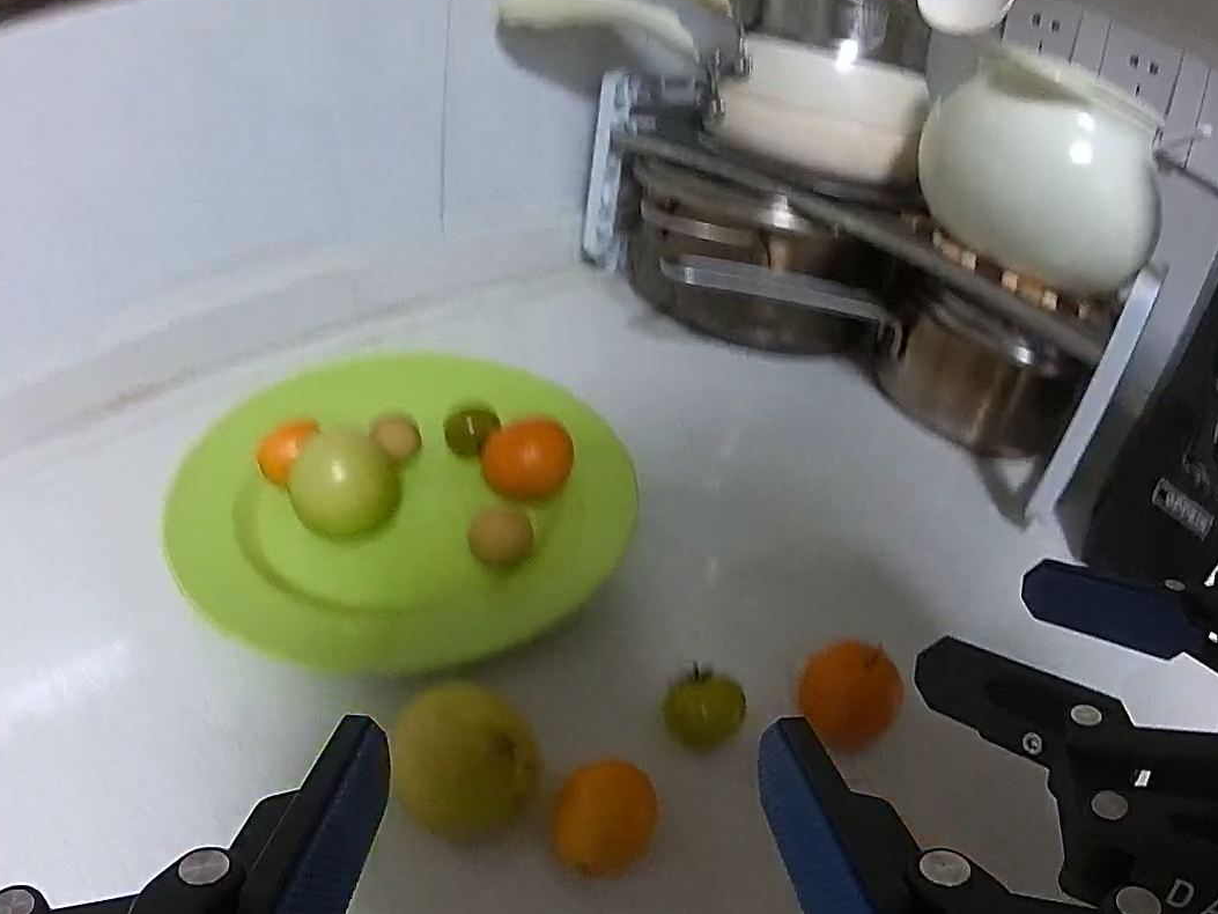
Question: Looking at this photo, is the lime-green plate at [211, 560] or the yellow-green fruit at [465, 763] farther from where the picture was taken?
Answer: The lime-green plate is farther.

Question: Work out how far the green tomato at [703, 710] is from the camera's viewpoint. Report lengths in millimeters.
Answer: Its depth is about 238 mm.

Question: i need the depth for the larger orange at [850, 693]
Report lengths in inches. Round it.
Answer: That's 9 in.

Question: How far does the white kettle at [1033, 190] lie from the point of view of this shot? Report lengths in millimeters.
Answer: The white kettle at [1033, 190] sits about 275 mm away.

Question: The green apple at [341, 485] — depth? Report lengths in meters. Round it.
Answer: It's about 0.28 m away.

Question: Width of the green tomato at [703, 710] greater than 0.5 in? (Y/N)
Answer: Y.

